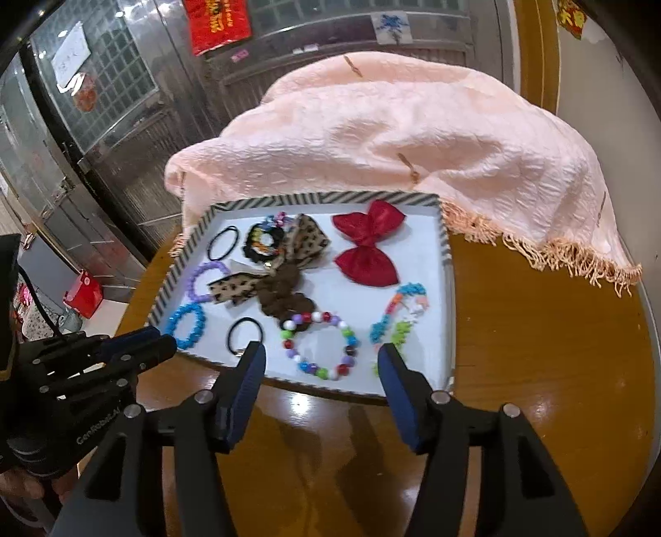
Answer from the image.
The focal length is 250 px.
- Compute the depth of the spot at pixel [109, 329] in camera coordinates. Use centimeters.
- Somewhere near 153.9 cm.
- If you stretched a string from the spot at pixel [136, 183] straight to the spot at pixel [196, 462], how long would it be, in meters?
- 1.168 m
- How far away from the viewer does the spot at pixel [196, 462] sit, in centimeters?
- About 4.8 cm from the camera.
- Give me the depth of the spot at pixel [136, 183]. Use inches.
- That's 31.9 in.
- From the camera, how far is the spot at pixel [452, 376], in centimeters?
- That's 15.7 cm.
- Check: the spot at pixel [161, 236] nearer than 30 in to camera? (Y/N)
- N
